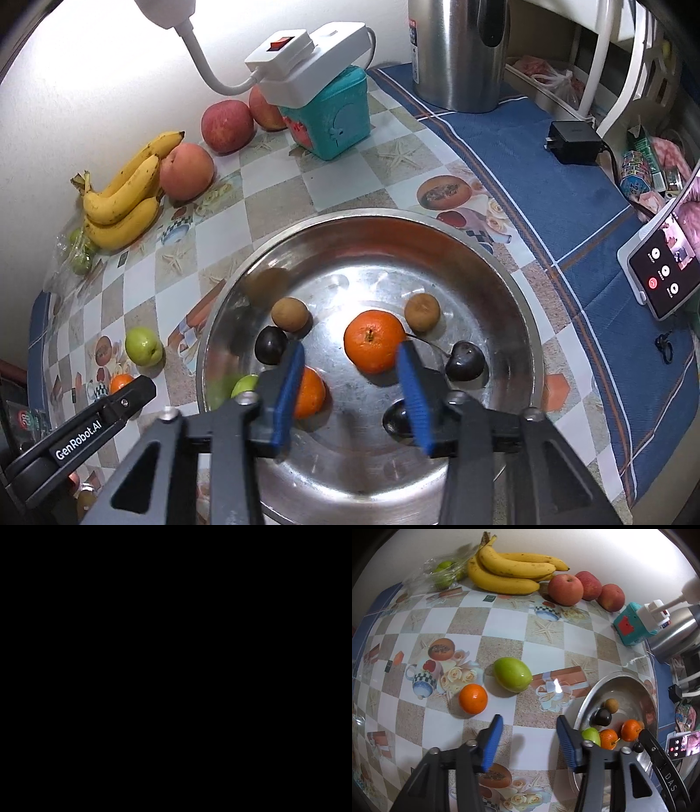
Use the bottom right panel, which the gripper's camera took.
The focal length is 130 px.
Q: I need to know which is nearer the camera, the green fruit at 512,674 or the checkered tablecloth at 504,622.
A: The green fruit.
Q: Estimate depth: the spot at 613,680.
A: About 18 centimetres.
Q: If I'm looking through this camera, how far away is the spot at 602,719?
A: About 17 centimetres.
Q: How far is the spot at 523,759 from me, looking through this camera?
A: About 16 centimetres.
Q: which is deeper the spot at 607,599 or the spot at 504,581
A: The spot at 607,599.
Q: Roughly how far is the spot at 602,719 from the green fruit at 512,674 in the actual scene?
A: About 14 centimetres.
